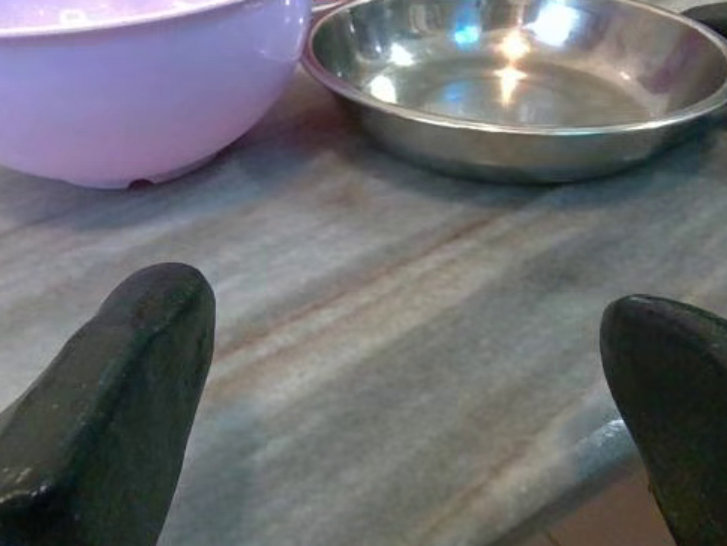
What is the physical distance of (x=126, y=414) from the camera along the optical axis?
0.065m

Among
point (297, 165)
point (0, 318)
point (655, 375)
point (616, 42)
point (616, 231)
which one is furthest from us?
point (616, 42)

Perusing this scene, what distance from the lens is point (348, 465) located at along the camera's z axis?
0.122 metres

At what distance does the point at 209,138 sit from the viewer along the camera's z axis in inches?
7.40

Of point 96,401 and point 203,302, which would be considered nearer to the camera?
point 96,401

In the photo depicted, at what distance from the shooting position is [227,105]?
0.180 m

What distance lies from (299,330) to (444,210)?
0.065 meters

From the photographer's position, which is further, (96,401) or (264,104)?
(264,104)

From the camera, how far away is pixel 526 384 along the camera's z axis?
0.137 m

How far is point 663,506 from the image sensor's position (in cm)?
8.2

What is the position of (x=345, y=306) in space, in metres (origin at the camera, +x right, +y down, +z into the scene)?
(-0.004, 0.009, 0.156)

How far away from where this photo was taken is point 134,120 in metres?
0.167

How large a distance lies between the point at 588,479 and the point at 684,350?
5.1 centimetres

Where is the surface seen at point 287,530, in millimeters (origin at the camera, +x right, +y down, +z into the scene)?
(-14, 47, 112)

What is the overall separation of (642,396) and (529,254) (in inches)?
3.38

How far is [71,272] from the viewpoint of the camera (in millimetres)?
168

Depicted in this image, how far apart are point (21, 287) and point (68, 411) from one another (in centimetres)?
11.9

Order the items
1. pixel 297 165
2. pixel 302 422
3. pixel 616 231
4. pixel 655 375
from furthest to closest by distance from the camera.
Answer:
pixel 297 165
pixel 616 231
pixel 302 422
pixel 655 375

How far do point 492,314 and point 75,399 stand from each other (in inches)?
4.38

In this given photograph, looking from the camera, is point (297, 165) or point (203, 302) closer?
point (203, 302)

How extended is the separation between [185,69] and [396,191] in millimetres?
74

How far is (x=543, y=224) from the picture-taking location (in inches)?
7.20

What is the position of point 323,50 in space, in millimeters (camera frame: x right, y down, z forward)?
(-15, -85, 231)
